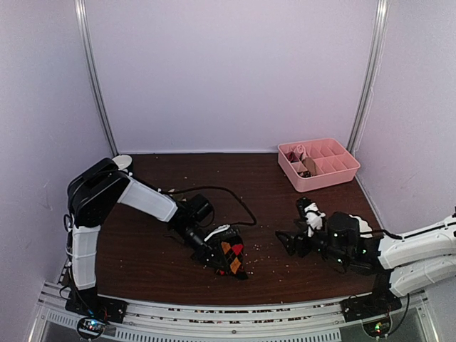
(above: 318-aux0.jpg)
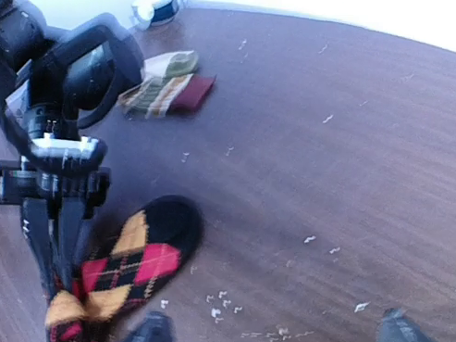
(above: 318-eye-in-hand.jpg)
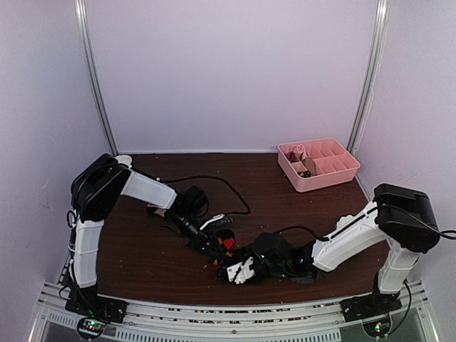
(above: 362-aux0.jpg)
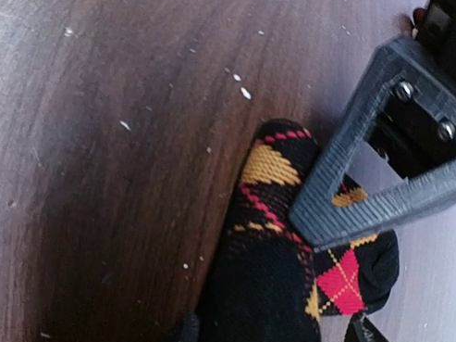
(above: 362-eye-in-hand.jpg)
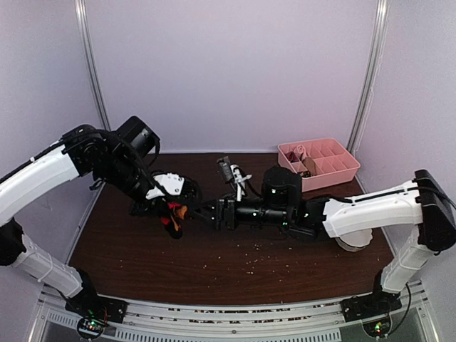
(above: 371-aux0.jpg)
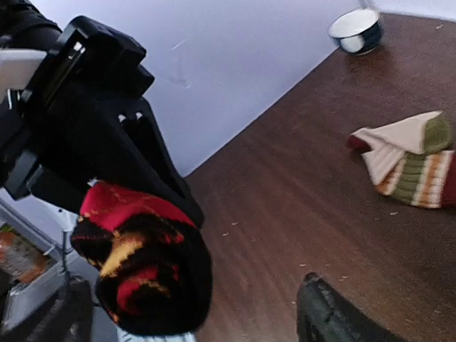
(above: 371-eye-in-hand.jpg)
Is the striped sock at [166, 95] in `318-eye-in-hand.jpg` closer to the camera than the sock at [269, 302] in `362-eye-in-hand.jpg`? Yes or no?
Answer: No
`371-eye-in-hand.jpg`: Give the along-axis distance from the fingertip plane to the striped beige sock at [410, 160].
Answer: About 8.1in
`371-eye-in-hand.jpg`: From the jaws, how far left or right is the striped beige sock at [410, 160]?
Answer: 10.9in to the right
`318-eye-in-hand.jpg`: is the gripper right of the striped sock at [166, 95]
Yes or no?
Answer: Yes
